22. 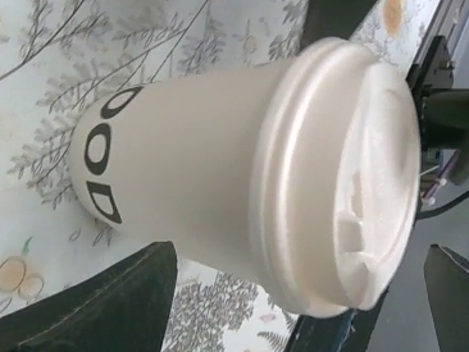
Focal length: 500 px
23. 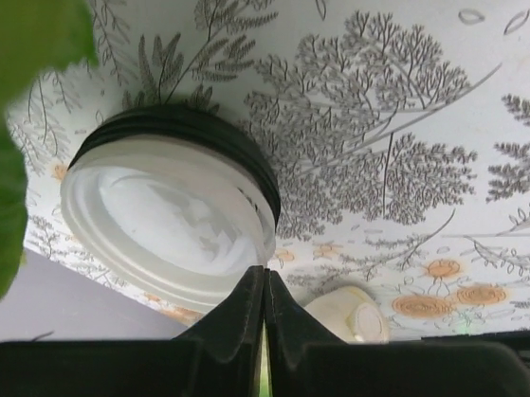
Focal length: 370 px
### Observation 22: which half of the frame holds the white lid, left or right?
Right.

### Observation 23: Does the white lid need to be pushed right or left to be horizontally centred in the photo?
Right.

